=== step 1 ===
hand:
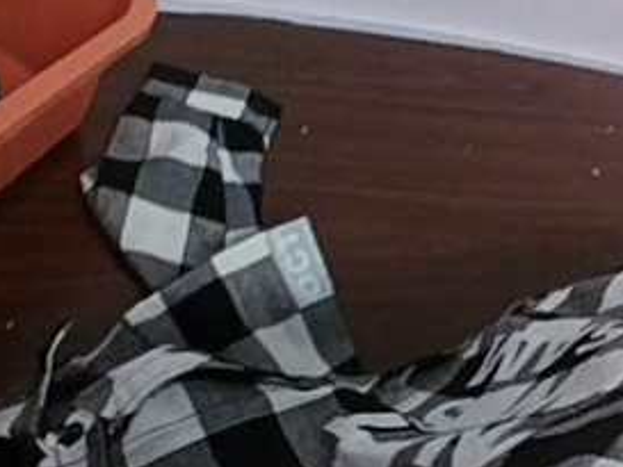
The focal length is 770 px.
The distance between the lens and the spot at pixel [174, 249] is 45 cm.
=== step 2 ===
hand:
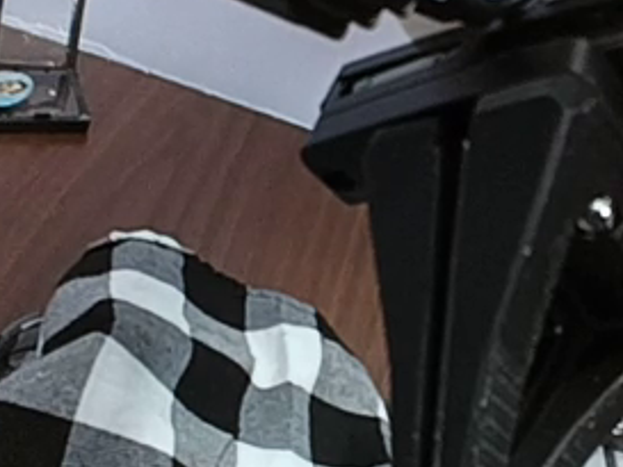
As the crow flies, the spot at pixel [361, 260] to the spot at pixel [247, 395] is 18 cm.
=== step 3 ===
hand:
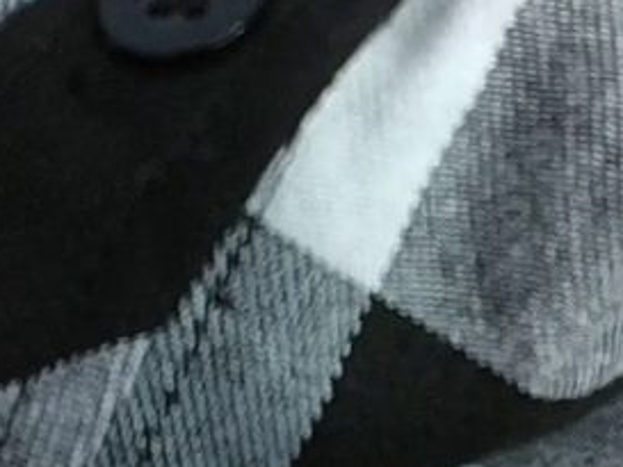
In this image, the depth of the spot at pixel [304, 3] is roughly 6 cm.
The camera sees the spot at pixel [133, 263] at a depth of 6 cm.
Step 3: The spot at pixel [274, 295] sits 6 cm from the camera.
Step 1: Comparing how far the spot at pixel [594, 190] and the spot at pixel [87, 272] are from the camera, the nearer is the spot at pixel [87, 272].
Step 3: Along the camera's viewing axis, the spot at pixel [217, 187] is 6 cm out.
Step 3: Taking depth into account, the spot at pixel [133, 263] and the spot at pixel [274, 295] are 1 cm apart.
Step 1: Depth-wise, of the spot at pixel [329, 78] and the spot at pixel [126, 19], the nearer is the spot at pixel [126, 19].
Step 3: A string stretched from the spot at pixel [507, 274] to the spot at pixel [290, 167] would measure 2 cm.
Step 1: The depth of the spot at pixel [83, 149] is 50 cm.
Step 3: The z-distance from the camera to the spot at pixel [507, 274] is 6 cm.
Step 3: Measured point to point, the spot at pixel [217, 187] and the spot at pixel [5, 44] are 2 cm apart.
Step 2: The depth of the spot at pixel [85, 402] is 27 cm.
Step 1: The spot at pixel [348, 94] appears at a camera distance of 62 cm.
